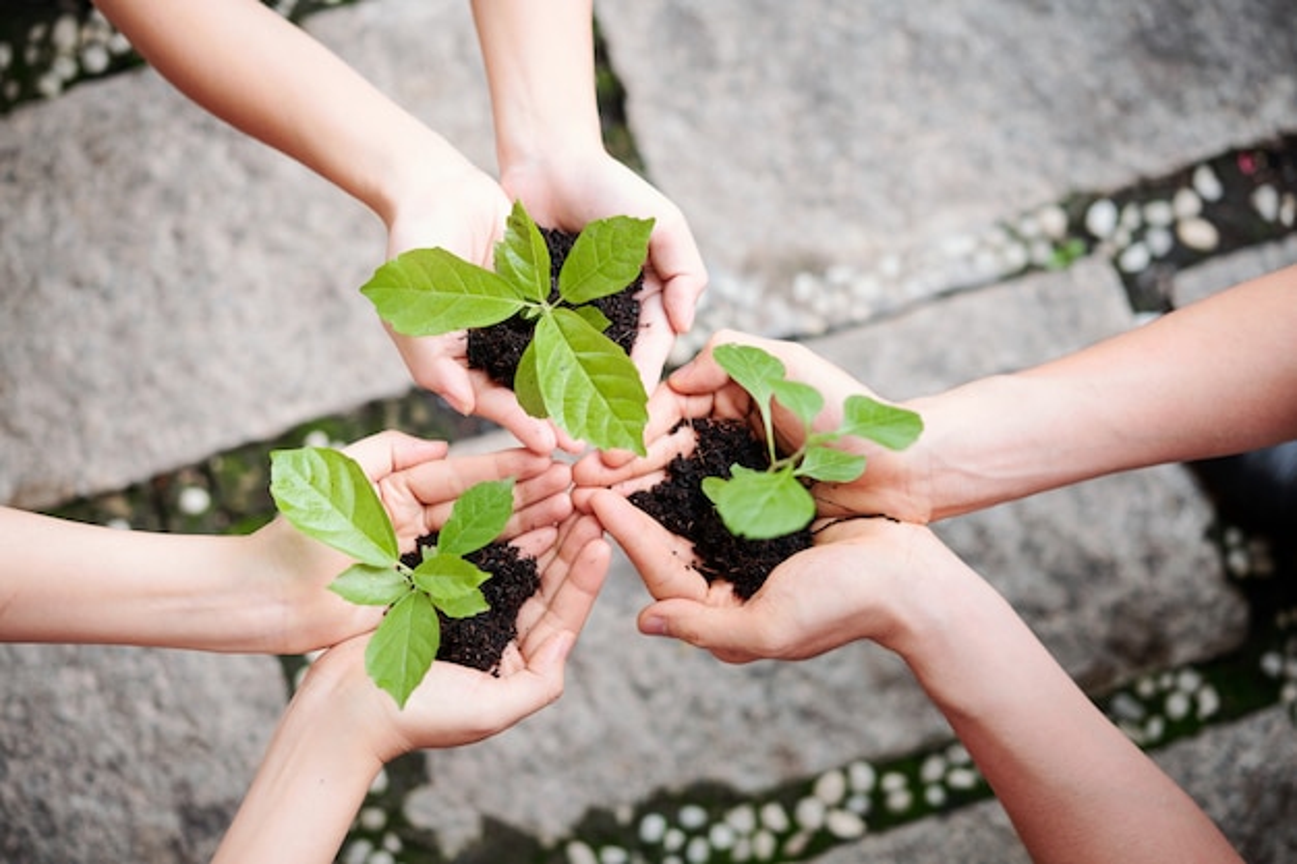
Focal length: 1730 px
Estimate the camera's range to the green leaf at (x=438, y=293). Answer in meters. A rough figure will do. about 0.75 m
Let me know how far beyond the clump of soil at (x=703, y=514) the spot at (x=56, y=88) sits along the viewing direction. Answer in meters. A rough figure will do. about 0.24 m
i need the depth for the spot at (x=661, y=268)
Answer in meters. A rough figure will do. about 0.86 m
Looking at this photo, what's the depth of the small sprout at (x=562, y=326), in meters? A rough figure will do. about 0.76 m
